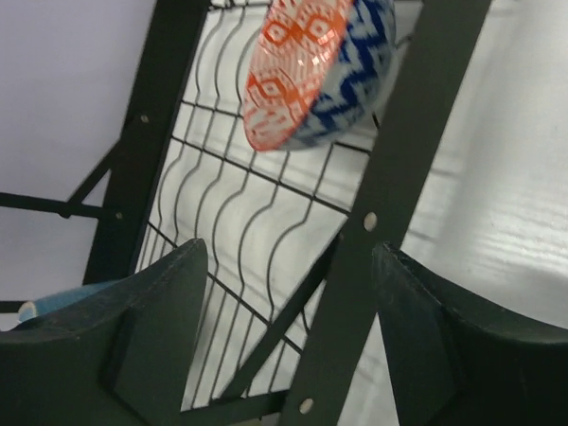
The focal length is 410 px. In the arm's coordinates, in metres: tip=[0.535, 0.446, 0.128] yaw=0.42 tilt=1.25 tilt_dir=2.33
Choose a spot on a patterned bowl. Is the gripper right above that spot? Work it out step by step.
Patterned bowl: at (301, 103)
Where the gripper would land: (345, 254)
Error right in the image ~ -0.014 m
Error up in the image ~ 0.069 m
Image right, in the arm's axes = (cos(yaw), sin(yaw)) = (cos(0.42), sin(0.42)) = (0.913, 0.408)
Image up, in the arm's axes = (-sin(yaw), cos(yaw)) = (-0.408, 0.913)
Move = error right * image right + error up * image up = -0.014 * (0.913, 0.408) + 0.069 * (-0.408, 0.913) = (-0.041, 0.057) m
Target = tip + move = (0.535, 0.446) + (-0.041, 0.057) = (0.494, 0.503) m
Distance to move = sqrt((-0.041)**2 + 0.057**2) = 0.070 m
Lined up (within 0.02 m)? 0.070 >= 0.02, so no
